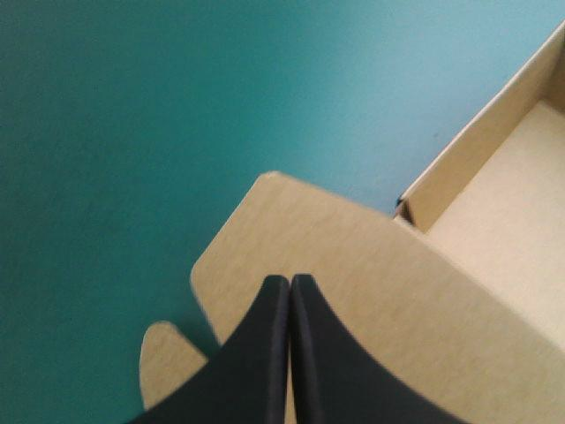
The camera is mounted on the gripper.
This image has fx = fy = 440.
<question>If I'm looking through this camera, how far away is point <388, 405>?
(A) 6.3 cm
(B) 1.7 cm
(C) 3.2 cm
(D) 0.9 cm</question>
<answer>A</answer>
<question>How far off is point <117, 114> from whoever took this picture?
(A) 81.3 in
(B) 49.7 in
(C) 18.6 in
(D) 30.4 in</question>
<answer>C</answer>
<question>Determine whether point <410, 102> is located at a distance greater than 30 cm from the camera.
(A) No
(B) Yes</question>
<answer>B</answer>
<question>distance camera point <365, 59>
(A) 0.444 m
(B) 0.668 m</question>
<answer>A</answer>
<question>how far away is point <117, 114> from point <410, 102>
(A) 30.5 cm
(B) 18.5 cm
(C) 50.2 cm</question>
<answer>A</answer>
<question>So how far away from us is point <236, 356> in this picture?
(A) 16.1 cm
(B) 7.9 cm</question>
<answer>B</answer>
